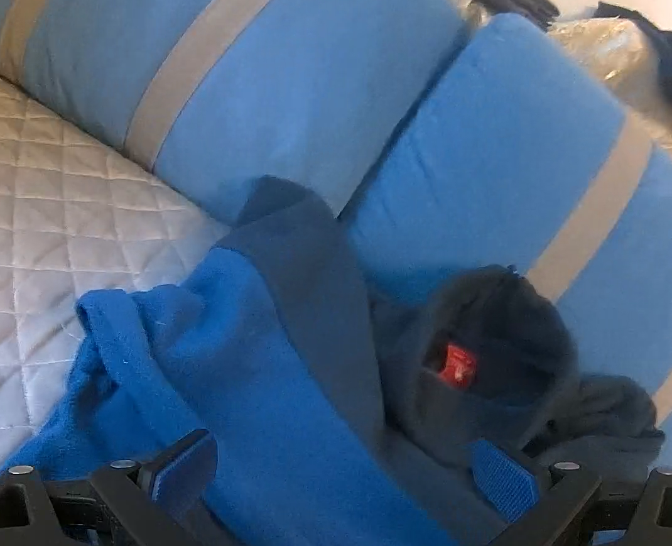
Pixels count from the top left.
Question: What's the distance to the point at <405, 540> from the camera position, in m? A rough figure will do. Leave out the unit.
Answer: 0.22

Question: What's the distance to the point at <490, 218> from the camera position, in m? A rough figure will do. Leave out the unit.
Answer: 0.41

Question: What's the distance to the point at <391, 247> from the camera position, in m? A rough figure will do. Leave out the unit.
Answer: 0.43

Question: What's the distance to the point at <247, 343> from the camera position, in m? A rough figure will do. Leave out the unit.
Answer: 0.25

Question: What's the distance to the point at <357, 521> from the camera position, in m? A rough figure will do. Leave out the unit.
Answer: 0.21

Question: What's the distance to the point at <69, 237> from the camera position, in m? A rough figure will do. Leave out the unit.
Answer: 0.32

